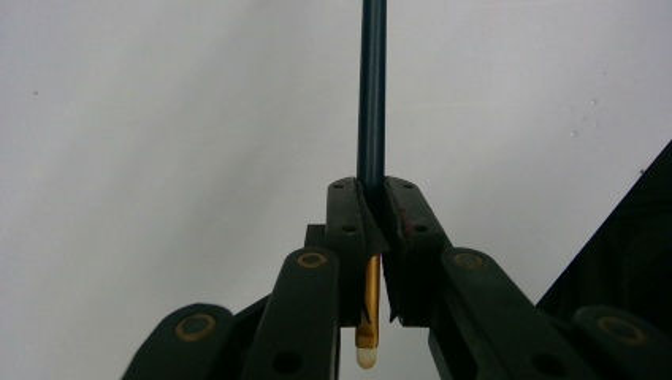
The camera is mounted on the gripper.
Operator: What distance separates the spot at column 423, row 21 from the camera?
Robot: Roughly 20.9 centimetres
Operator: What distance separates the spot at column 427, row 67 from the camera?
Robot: Roughly 21.3 centimetres
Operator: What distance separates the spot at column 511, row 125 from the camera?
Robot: Roughly 21.9 centimetres
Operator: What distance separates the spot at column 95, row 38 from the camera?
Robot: Roughly 20.5 centimetres
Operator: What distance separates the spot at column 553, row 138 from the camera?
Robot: Roughly 22.1 centimetres
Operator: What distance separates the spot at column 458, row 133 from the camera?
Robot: Roughly 21.9 centimetres
